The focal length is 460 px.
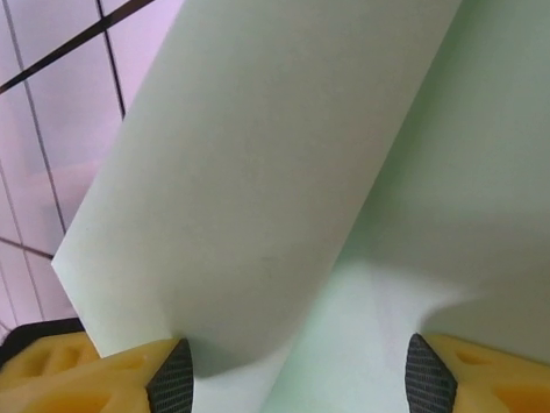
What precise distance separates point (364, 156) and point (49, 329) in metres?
0.127

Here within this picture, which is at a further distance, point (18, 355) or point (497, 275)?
point (18, 355)

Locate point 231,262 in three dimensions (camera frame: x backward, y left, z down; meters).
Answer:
(-0.096, 0.009, 0.011)

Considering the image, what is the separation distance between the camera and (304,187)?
8.6 cm

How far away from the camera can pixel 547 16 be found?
6.1 centimetres

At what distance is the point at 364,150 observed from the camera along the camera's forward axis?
82mm

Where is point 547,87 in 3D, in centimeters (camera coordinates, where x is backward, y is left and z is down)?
(-6.4, -3.9, -1.7)

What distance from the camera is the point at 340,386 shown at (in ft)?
0.378

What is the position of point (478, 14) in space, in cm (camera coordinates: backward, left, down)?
(-6.8, -3.1, -2.9)

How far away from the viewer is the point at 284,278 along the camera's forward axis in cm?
9.4

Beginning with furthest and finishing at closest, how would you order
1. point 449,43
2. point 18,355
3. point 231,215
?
point 18,355, point 231,215, point 449,43

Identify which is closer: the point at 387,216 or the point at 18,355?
the point at 387,216

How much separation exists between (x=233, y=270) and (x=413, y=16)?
59 millimetres

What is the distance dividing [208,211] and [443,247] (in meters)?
0.046

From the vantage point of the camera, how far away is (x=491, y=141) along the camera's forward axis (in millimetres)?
72

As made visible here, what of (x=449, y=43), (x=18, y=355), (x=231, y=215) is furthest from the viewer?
(x=18, y=355)

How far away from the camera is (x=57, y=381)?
2.93 inches

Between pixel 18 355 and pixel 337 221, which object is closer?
pixel 337 221

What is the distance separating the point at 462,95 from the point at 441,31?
11 mm

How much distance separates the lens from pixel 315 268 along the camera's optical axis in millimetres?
92

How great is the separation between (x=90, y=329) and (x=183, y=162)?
0.051 m

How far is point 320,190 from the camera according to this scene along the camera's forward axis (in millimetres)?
86
